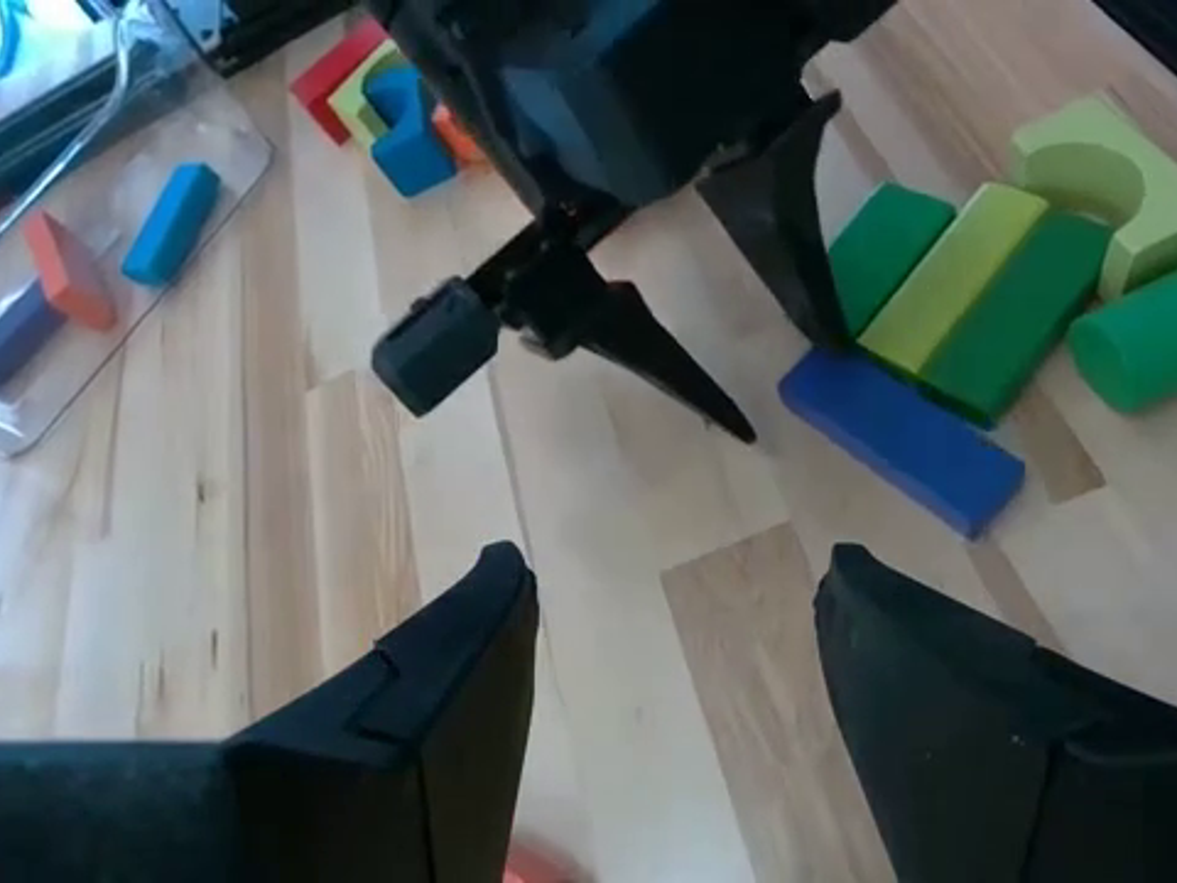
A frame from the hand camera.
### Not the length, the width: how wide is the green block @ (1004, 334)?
about 2.6 centimetres

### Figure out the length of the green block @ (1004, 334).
about 7.5 centimetres

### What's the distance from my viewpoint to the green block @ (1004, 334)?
about 24.3 centimetres

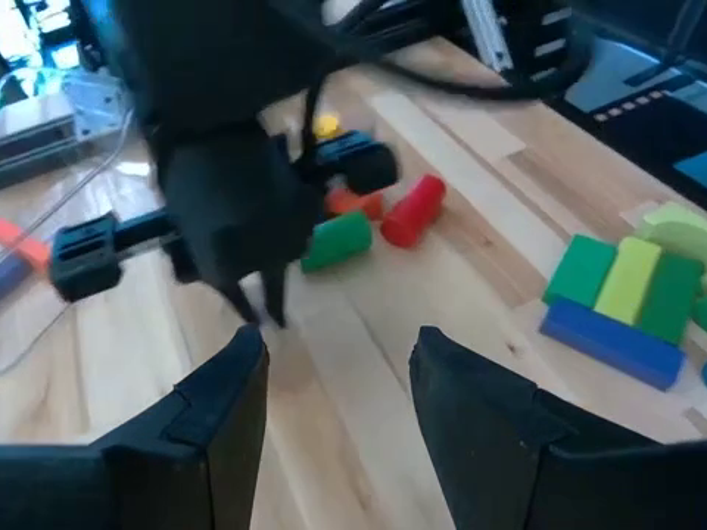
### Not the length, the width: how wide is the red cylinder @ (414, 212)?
about 2.9 centimetres

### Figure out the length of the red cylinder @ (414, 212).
about 6.7 centimetres

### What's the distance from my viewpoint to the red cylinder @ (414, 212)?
about 36.8 centimetres

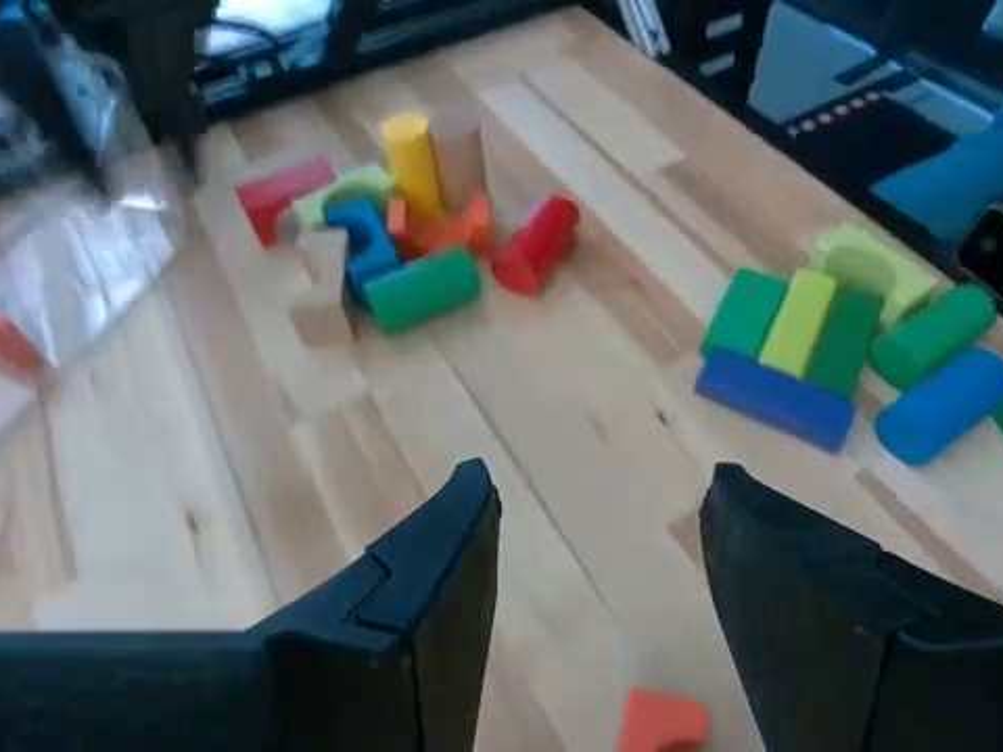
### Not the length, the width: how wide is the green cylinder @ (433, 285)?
about 3.1 centimetres

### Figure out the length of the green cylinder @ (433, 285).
about 6.1 centimetres

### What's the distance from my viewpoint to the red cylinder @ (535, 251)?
about 38.4 centimetres

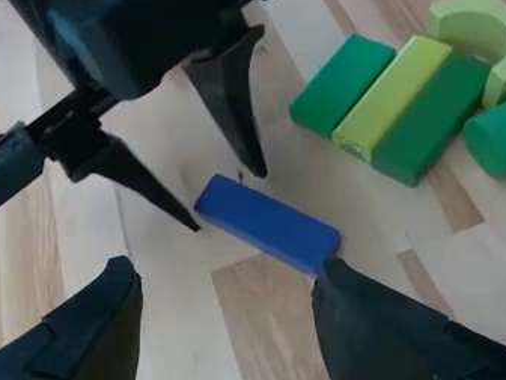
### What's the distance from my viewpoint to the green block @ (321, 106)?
about 27.0 centimetres

